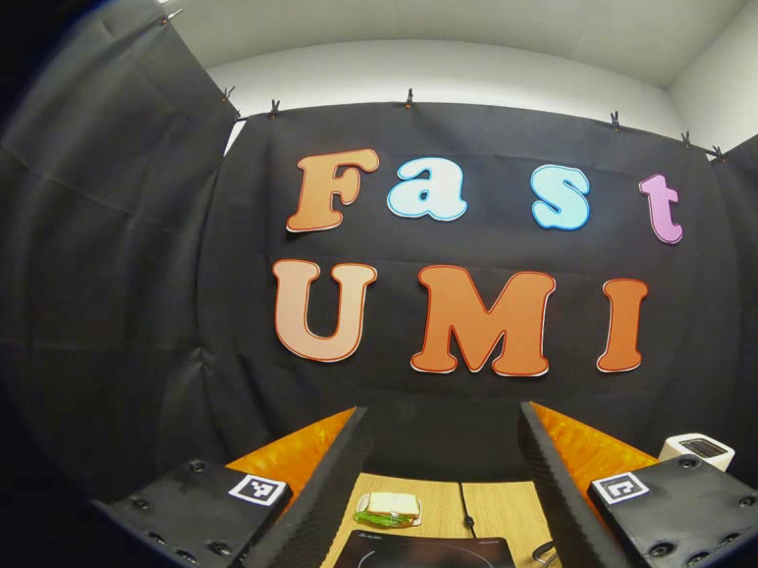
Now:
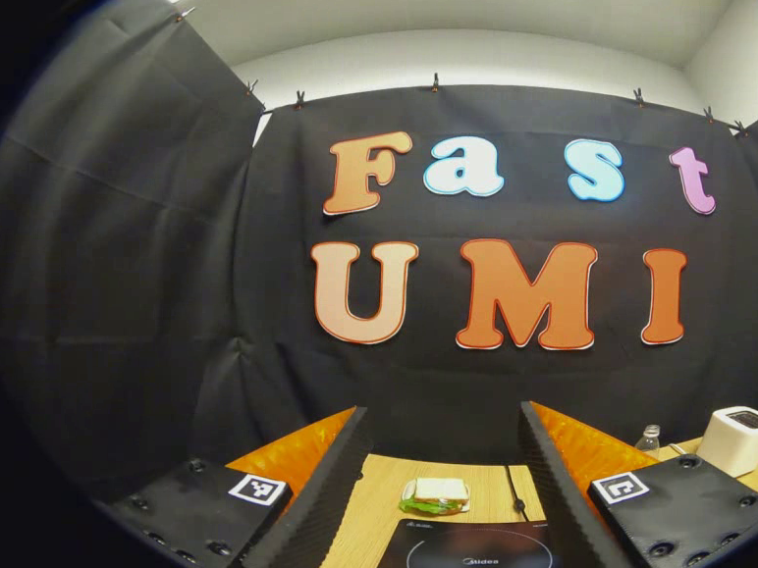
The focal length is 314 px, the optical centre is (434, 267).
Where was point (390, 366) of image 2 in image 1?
[346, 384]
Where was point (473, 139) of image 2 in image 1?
[440, 161]
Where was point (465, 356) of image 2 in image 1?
[419, 379]
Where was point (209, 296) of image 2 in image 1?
[174, 308]
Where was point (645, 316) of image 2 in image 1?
[602, 345]
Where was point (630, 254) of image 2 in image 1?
[590, 284]
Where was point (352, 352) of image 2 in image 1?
[311, 369]
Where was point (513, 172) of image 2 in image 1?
[477, 196]
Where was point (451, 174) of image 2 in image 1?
[414, 196]
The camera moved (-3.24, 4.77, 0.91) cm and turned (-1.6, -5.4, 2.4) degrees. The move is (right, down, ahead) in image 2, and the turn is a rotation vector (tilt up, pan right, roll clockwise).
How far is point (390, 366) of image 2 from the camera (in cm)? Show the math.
Same point in image 1: (346, 384)
Lens distortion: too large to triangulate
Depth by eye ≈ 79.9 cm
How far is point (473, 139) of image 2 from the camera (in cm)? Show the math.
Same point in image 1: (440, 161)
Lens distortion: too large to triangulate
Depth by eye ≈ 86.8 cm
